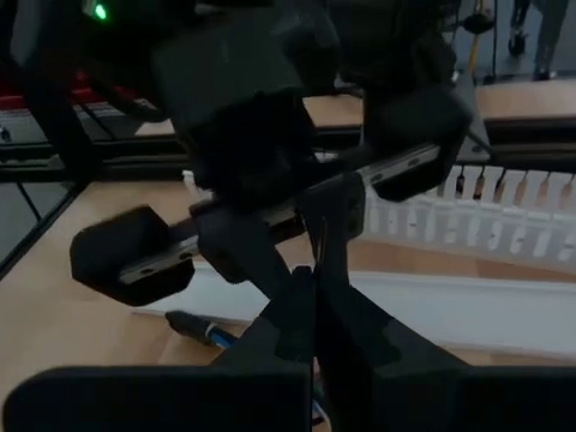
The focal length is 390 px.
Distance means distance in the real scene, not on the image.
Operator: Kindly provide the distance between the spot at pixel <203, 103> and the spot at pixel <115, 270>.
Robot: 0.083 meters.
Operator: Give me the direct distance from the spot at pixel <432, 234> to the spot at pixel <417, 295>.
Robot: 0.053 meters.
Operator: Quick one: depth of the spot at pixel <203, 103>?
Robot: 0.131 meters.
Operator: I'd like to know the distance between the spot at pixel <209, 321> and the spot at pixel <355, 282>.
Robot: 0.110 meters.
